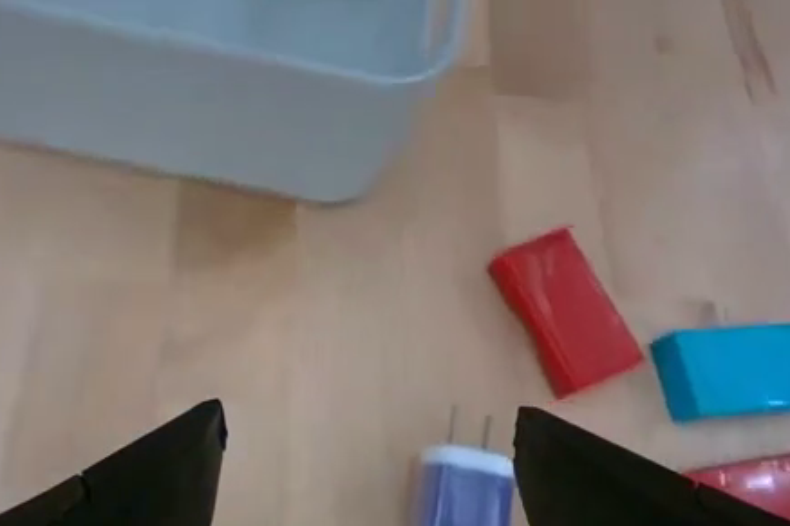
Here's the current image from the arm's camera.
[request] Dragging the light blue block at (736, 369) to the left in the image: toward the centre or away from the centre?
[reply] toward the centre
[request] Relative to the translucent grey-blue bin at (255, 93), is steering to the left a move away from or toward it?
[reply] toward
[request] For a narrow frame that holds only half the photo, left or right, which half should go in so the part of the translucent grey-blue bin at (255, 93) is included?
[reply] left
